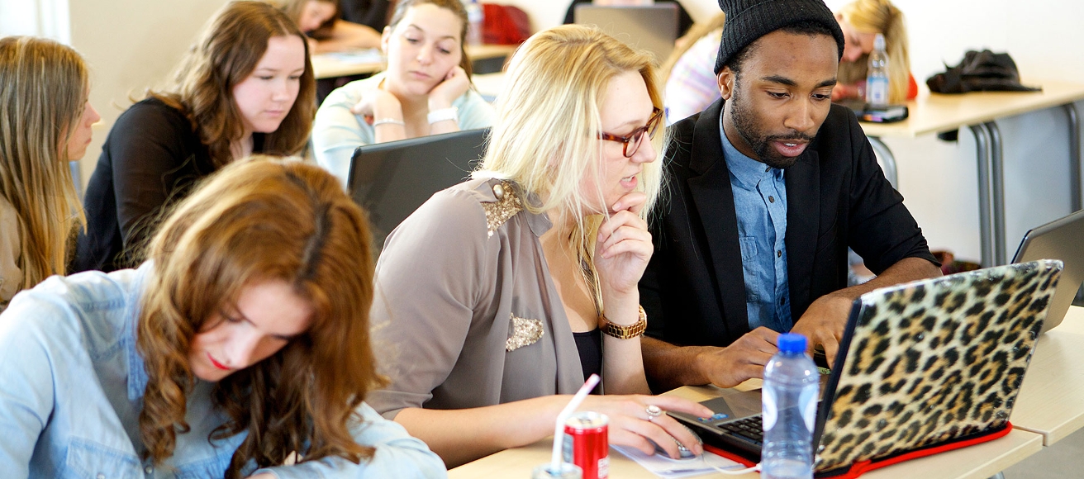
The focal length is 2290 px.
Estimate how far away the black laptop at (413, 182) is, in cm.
325.7
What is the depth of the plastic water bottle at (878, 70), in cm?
627.1
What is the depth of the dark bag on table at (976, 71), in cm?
661.9
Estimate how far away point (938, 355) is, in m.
2.68
